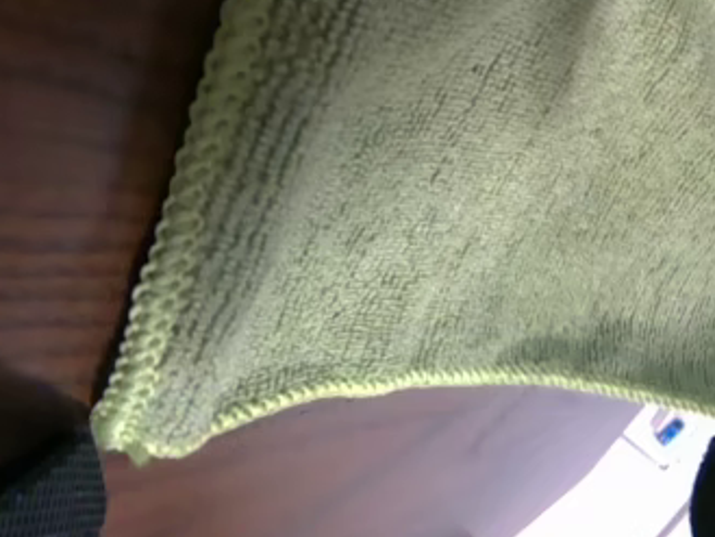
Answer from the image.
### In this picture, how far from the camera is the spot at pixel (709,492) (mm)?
91 millimeters or so.

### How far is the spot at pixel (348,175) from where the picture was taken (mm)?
About 96 millimeters from the camera.

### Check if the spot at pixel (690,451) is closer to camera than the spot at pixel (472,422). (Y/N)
N

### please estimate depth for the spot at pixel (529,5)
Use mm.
Maybe 99 millimeters.

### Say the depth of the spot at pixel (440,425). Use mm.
About 221 millimeters from the camera.

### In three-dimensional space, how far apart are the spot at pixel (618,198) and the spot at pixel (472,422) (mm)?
They're about 121 millimeters apart.

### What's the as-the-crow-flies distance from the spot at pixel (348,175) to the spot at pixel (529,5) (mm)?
About 36 millimeters.

